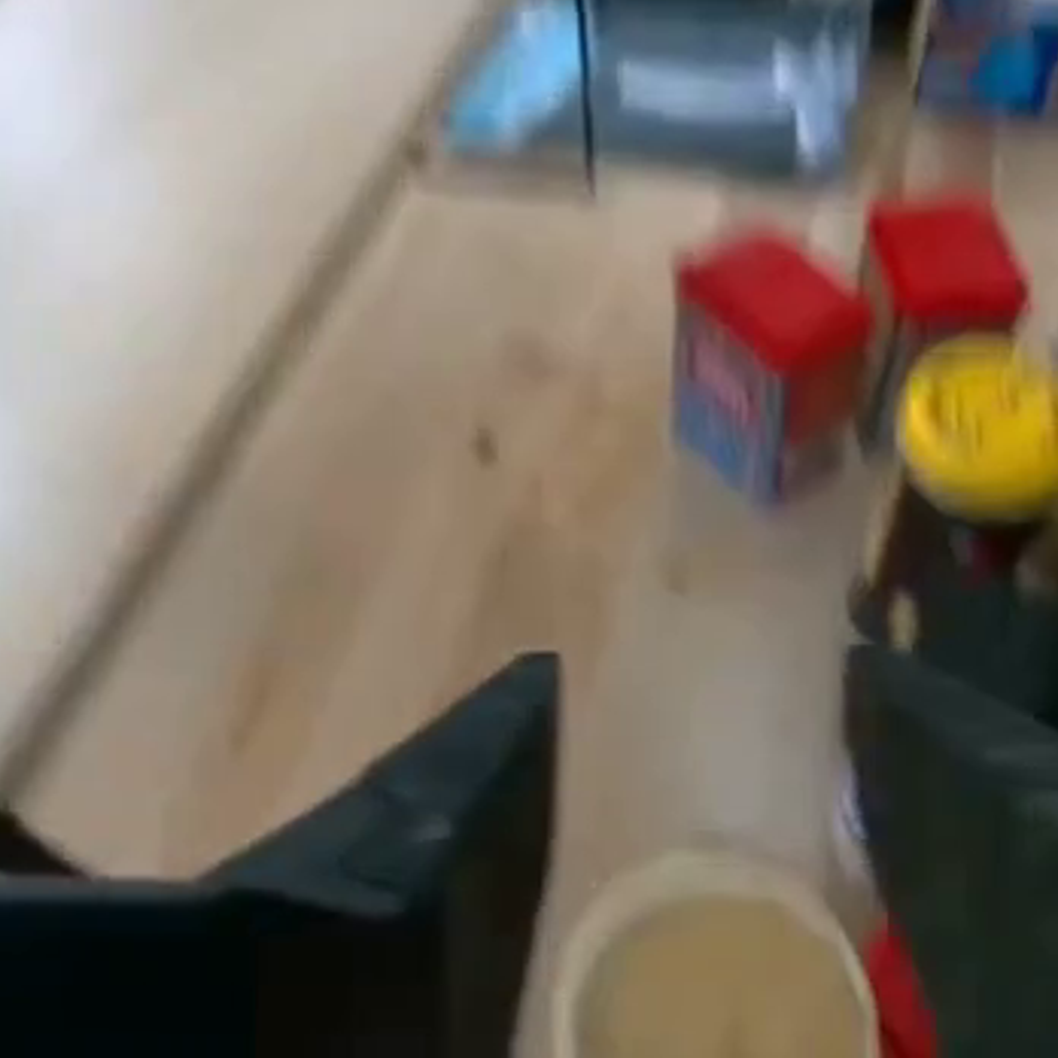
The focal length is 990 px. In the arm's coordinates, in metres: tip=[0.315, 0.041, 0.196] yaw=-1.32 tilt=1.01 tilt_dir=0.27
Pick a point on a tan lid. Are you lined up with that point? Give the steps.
Tan lid: pixel (709, 971)
Where the gripper would land if lowered vertically: (673, 934)
Gap right in the image ≈ 0.007 m
Gap up in the image ≈ -0.007 m
Image right, in the arm's axes = (cos(yaw), sin(yaw)) = (cos(-1.32), sin(-1.32)) = (0.248, -0.969)
Image up, in the arm's axes = (-sin(yaw), cos(yaw)) = (0.969, 0.248)
Move = gap right × image right + gap up × image up = 0.007 × (0.248, -0.969) + (-0.007) × (0.969, 0.248) = (-0.005, -0.009) m
Target = tip + move = (0.315, 0.041) + (-0.005, -0.009) = (0.310, 0.032) m
Distance to move = √((-0.005)² + (-0.009)²) = 0.010 m
Lined up (within 0.02 m)? 0.010 < 0.02, so yes
